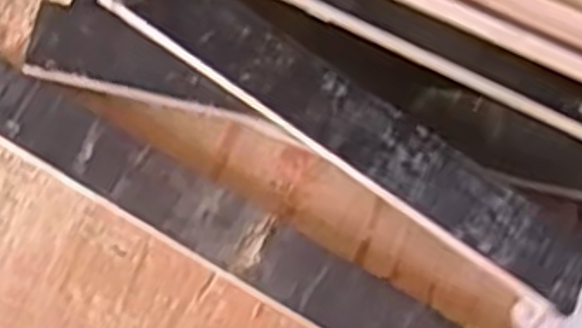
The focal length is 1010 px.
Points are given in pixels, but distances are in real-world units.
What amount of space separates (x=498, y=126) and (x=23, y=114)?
301mm

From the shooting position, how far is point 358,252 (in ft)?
2.14

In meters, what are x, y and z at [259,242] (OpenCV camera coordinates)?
(-0.019, 0.049, 0.629)

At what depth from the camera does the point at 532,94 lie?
2.059 feet

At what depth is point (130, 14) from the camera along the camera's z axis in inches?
25.12

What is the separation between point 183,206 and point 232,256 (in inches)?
1.73

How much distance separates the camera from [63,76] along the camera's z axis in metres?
0.64

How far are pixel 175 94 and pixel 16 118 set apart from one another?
10.2 centimetres

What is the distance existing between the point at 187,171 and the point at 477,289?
197 mm

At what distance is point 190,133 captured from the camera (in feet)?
2.15

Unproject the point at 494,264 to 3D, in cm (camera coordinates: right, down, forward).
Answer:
(12.2, 6.1, 61.8)

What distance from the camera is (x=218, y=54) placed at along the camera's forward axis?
635mm

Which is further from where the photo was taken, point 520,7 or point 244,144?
point 244,144

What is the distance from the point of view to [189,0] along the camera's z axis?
2.095 ft

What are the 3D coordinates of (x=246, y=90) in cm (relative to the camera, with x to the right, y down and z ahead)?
(-2.8, -4.5, 63.3)

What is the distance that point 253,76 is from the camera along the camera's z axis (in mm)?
634

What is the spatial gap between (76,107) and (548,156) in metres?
0.30

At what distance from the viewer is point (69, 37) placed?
2.122 ft

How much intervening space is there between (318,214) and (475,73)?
13.1 centimetres
